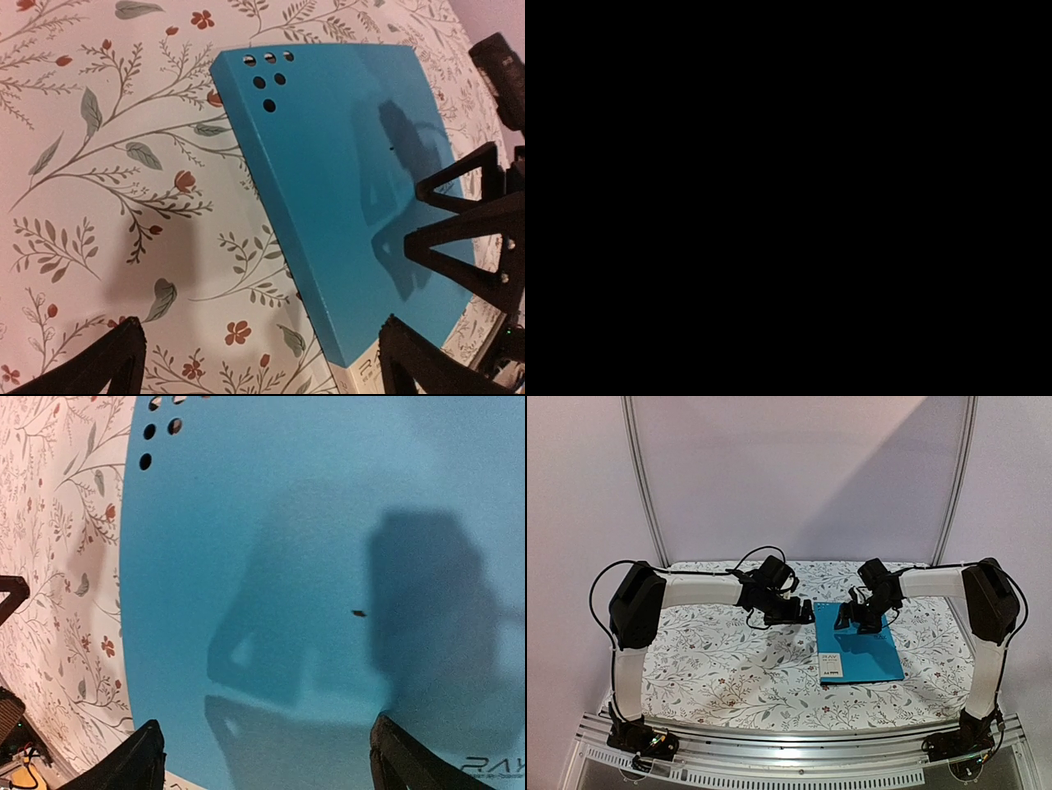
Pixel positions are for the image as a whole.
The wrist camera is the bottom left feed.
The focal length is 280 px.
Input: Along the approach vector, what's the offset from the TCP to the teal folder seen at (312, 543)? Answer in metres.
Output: The approach depth from the fingertips to the teal folder seen at (312, 543) is about 0.027 metres.
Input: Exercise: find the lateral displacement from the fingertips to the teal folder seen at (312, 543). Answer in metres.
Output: For the fingers to line up with the teal folder seen at (312, 543), the hand should shift 0.015 metres right.
